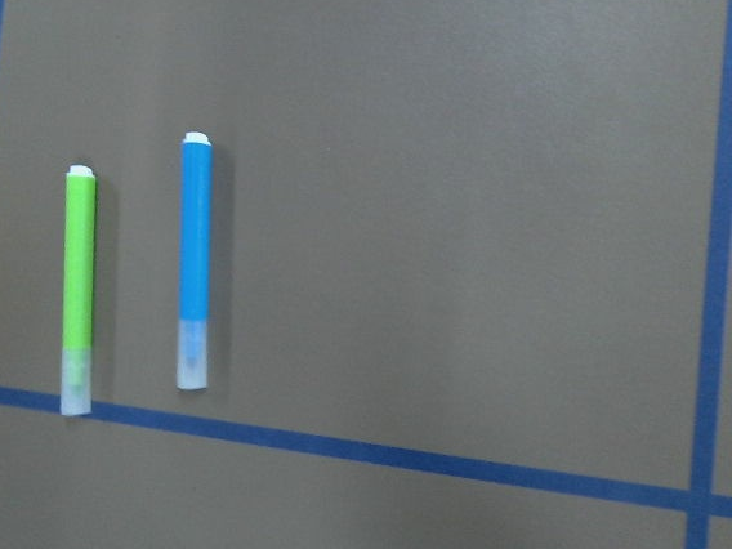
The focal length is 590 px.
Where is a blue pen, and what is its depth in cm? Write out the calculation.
Position in the image: (192, 356)
Endpoints: (191, 388), (196, 132)
Size in pixels = sqrt((196 - 191)^2 + (388 - 132)^2) = 256 px
Actual size: about 13.6 cm
Depth = focal length * actual size / size in pixels = 590 * 13.6 / 256 = 31.3 cm
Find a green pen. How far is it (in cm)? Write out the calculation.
Position in the image: (80, 182)
Endpoints: (75, 414), (81, 165)
Size in pixels = sqrt((81 - 75)^2 + (414 - 165)^2) = 249 px
Actual size: about 13.5 cm
Depth = focal length * actual size / size in pixels = 590 * 13.5 / 249 = 32.0 cm
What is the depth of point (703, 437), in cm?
28.2
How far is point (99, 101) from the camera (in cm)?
33.9
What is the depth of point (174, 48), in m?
0.33
